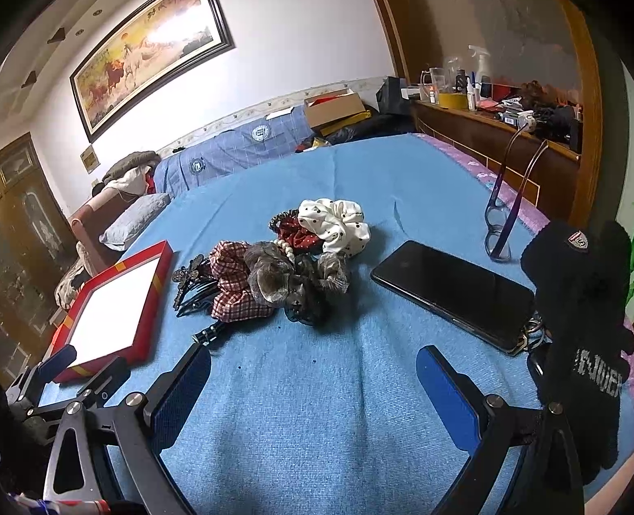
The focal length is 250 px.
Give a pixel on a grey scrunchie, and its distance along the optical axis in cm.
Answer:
(272,274), 21.4 cm

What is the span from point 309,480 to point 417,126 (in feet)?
5.038

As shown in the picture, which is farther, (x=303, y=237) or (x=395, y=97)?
(x=395, y=97)

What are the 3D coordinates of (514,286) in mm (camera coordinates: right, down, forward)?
(194, 24, 189)

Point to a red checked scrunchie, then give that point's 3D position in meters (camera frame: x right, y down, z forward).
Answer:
[236, 286], at (-0.081, 0.028, 0.241)

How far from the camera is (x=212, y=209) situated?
56.8 centimetres

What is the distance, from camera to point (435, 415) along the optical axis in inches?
5.37

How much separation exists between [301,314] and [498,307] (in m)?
0.179

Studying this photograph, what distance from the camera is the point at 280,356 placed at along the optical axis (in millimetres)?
212

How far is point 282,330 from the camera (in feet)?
0.775

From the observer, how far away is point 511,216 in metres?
0.186

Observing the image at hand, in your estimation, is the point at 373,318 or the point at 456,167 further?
the point at 456,167

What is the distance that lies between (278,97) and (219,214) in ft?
5.288

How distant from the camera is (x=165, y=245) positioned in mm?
421

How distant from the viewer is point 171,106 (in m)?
1.633

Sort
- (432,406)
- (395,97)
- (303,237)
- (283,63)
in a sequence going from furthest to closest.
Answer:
(283,63), (395,97), (303,237), (432,406)

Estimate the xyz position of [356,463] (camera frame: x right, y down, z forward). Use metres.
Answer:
(0.027, 0.136, 0.123)

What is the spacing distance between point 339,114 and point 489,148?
0.976 meters

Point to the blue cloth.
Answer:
(317, 421)

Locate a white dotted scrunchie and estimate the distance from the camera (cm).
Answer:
(338, 229), 25.8 cm

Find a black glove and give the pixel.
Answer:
[583,302]

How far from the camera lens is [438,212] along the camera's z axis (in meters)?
0.329
